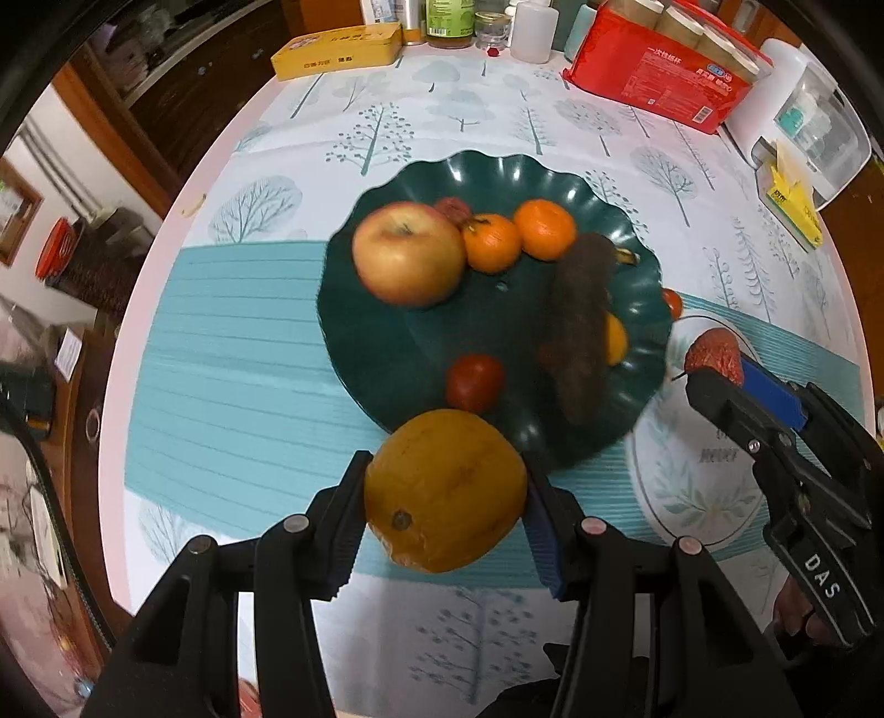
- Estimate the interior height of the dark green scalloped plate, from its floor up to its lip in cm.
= 2
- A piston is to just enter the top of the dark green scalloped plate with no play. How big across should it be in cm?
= 23
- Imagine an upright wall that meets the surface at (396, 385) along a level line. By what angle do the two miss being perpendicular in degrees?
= 27
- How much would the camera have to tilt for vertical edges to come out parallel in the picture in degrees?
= 73
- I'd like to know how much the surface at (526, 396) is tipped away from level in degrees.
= 8
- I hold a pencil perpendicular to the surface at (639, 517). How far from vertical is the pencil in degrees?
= 0
